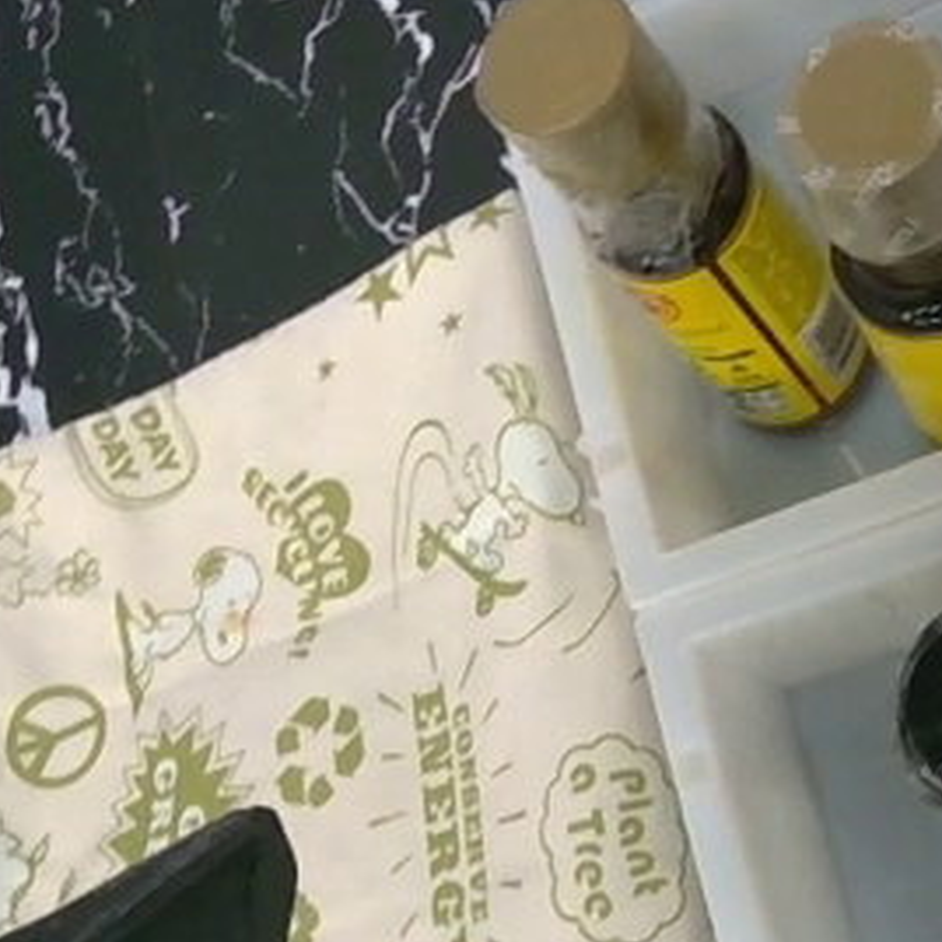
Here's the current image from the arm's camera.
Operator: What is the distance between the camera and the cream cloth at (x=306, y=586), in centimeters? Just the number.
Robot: 38.6
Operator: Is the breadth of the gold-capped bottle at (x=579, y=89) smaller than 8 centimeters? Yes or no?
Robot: Yes.
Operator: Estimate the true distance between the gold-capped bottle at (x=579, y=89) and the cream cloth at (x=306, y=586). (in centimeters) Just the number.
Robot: 19.8
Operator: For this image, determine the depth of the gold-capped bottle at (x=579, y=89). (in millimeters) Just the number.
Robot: 224
